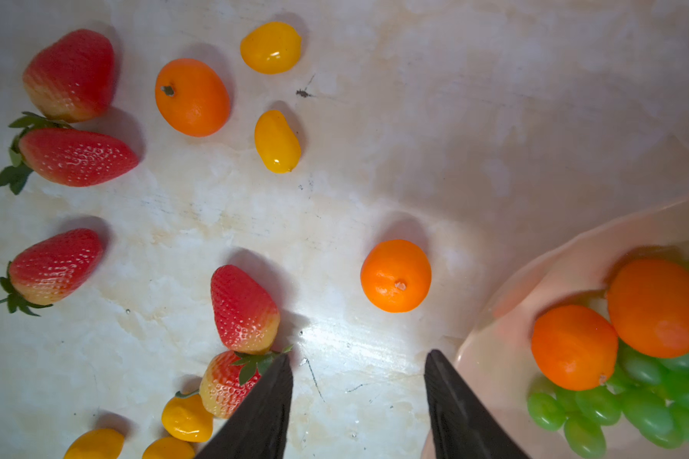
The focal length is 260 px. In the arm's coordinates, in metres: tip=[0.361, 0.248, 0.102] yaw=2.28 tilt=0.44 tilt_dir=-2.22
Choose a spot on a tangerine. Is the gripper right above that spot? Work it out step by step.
Tangerine: pixel (395, 270)
Where the gripper would land: (371, 307)
Gap right in the image: about 0.015 m
Gap up in the image: about 0.022 m
Image right, in the arm's axes = (cos(yaw), sin(yaw)) = (cos(2.28), sin(2.28)) = (-0.651, 0.759)
Image up, in the arm's axes = (-sin(yaw), cos(yaw)) = (-0.759, -0.651)
Move = gap right * image right + gap up * image up = 0.015 * (-0.651, 0.759) + 0.022 * (-0.759, -0.651) = (-0.026, -0.003) m
Target = tip + move = (0.361, 0.248) + (-0.026, -0.003) = (0.335, 0.245) m
Length of the move = sqrt((-0.026)^2 + (-0.003)^2) = 0.026 m
Lined up (within 0.02 m)? 0.026 >= 0.02, so no
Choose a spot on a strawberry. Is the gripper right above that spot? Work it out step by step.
Strawberry: pixel (60, 264)
Where the gripper would land: (371, 307)
Gap right in the image: about -0.215 m
Gap up in the image: about 0.018 m
Image right, in the arm's axes = (cos(yaw), sin(yaw)) = (cos(2.28), sin(2.28)) = (-0.651, 0.759)
Image up, in the arm's axes = (-sin(yaw), cos(yaw)) = (-0.759, -0.651)
Move = gap right * image right + gap up * image up = -0.215 * (-0.651, 0.759) + 0.018 * (-0.759, -0.651) = (0.126, -0.175) m
Target = tip + move = (0.361, 0.248) + (0.126, -0.175) = (0.487, 0.073) m
Length of the move = sqrt(0.126^2 + (-0.175)^2) = 0.216 m
Lined up (within 0.02 m)? 0.216 >= 0.02, so no
